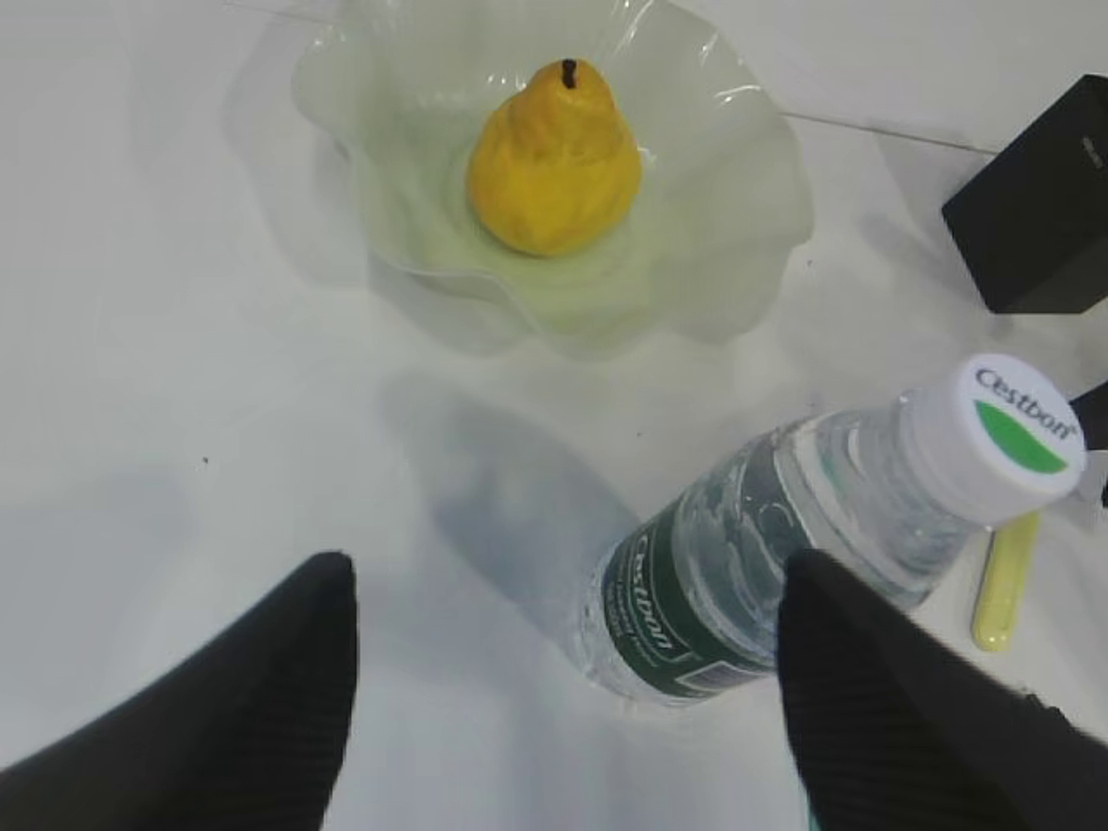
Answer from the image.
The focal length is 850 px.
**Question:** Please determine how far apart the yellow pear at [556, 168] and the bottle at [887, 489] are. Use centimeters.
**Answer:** Around 19.5 cm.

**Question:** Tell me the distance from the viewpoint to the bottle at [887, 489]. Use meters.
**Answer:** Around 0.184 m.

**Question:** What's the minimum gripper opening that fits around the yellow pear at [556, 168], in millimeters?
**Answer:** Around 69 mm.

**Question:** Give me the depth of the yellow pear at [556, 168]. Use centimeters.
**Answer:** Around 33.1 cm.

